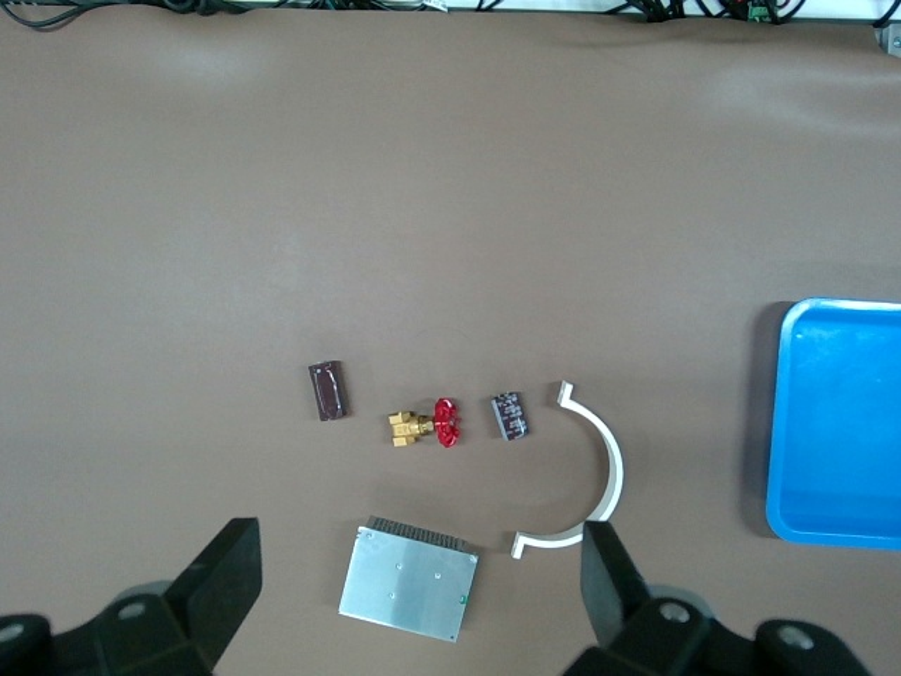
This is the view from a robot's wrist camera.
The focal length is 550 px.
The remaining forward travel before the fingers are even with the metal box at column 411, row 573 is 39.1 cm.
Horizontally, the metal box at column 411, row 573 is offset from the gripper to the left.
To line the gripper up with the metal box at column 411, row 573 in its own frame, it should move 3.6 cm left and 21.5 cm down.
